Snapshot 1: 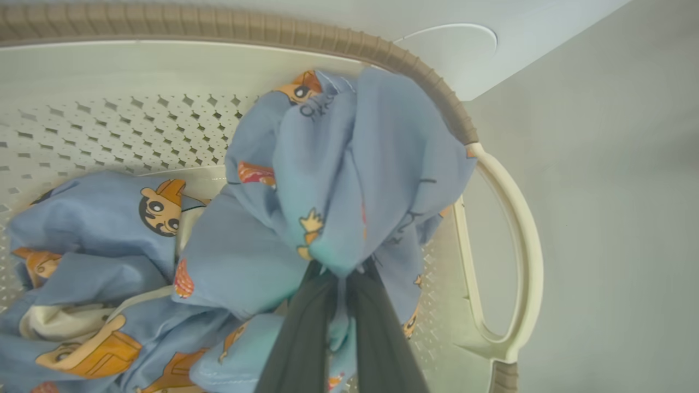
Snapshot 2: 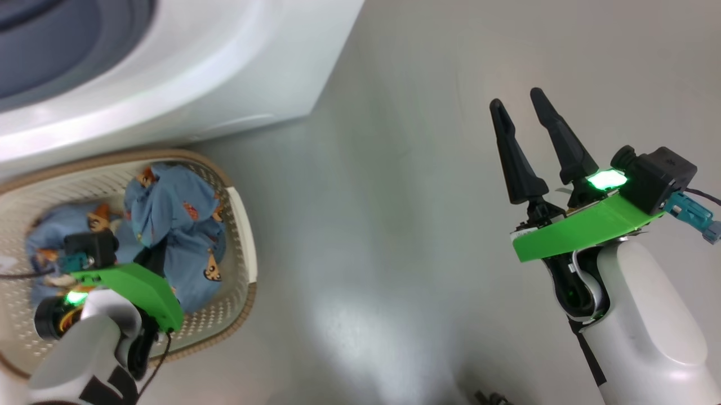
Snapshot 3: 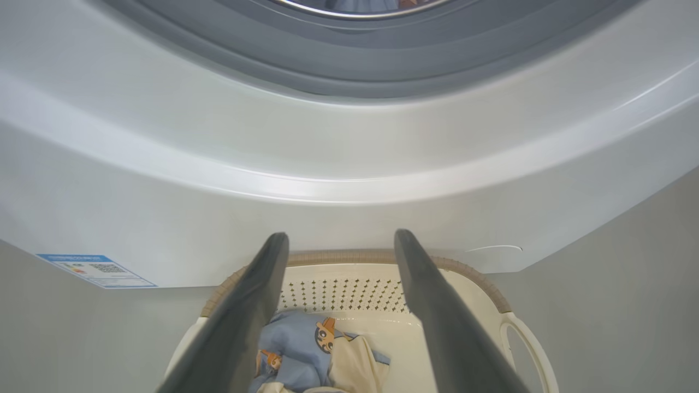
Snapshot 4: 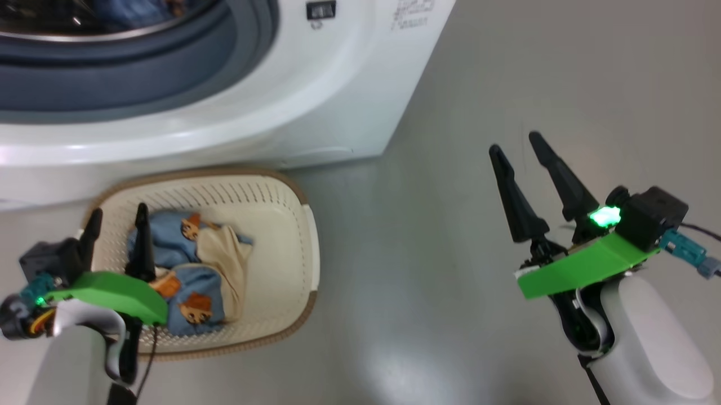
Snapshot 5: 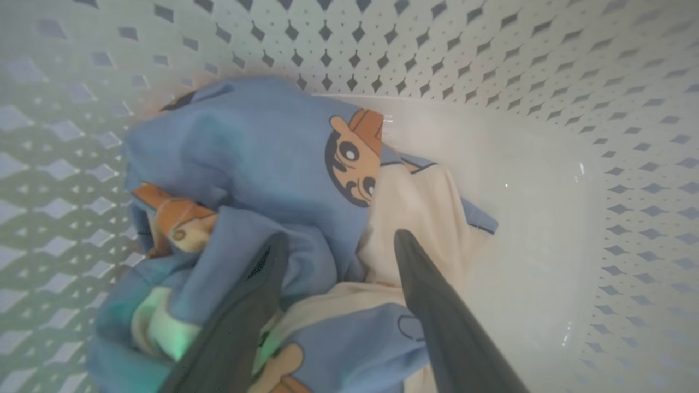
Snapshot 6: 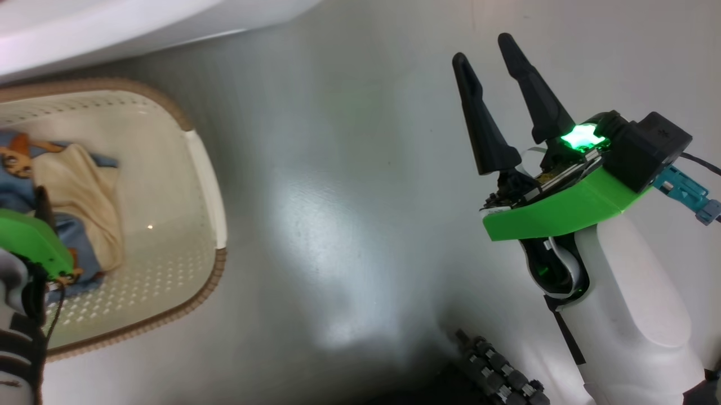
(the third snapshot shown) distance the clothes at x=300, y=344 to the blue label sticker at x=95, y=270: 23.6 centimetres
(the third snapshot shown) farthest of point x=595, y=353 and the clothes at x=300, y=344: point x=595, y=353
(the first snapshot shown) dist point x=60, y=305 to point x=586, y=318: 50.6 centimetres
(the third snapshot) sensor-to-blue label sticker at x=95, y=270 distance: 27.8 centimetres
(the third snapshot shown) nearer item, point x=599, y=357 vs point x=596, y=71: point x=596, y=71
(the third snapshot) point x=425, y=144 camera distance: 18.0 centimetres
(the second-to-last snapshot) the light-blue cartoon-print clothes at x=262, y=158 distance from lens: 9.6 centimetres
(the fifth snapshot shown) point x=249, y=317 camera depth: 6.9 centimetres
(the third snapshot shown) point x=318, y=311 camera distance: 33.9 centimetres
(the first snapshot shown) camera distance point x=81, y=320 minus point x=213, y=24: 3.8 centimetres
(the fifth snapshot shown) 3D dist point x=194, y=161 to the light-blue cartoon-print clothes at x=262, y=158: 2.4 centimetres
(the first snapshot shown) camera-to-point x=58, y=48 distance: 9.3 centimetres
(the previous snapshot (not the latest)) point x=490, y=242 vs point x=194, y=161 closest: point x=194, y=161
